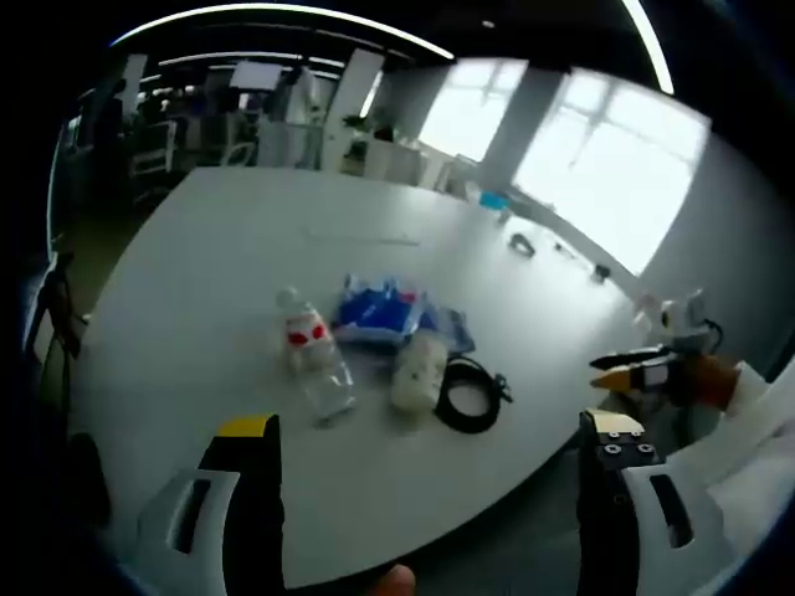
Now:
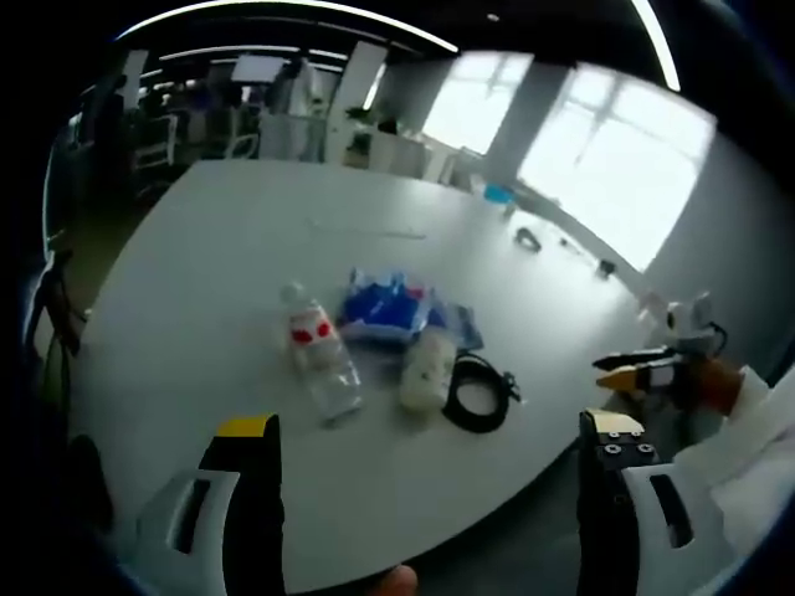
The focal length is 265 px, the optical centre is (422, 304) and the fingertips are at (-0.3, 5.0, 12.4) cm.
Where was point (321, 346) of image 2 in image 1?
[315, 347]
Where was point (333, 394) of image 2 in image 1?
[326, 394]
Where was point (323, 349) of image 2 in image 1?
[317, 351]
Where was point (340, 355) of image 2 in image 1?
[333, 357]
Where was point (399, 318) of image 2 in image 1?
[391, 321]
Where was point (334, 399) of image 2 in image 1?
[327, 399]
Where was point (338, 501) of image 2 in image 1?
[331, 498]
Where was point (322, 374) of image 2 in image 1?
[315, 375]
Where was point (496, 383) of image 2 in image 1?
[488, 384]
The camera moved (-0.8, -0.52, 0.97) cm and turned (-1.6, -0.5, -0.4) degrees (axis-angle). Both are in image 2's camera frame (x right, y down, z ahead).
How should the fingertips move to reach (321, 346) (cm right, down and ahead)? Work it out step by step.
In image 1: (315, 347)
Lens distortion: small
Corrected for the turn = (315, 347) rotated by (1.6, 0.5, 0.4) degrees = (318, 339)
Parallax in y = 339 - 346 = -7 px, too small to triangulate
Depth by eye: about 25.5 cm
Right of the camera: about -10.3 cm
Down from the camera: about 4.2 cm
Offset = (right, down, depth) - fingertips = (-10.3, 4.2, 25.5) - (-0.3, 5.0, 12.4) = (-10.0, -0.8, 13.1) cm
Between the fingers? no
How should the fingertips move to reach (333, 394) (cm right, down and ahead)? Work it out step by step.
In image 1: (326, 394)
Lens distortion: small
Corrected for the turn = (326, 394) rotated by (1.6, 0.5, 0.4) degrees = (329, 385)
Parallax in y = 385 - 394 = -9 px, too small to triangulate
Depth by eye: about 26.3 cm
Right of the camera: about -9.6 cm
Down from the camera: about 9.7 cm
Offset = (right, down, depth) - fingertips = (-9.6, 9.7, 26.3) - (-0.3, 5.0, 12.4) = (-9.3, 4.7, 13.9) cm
Between the fingers? no
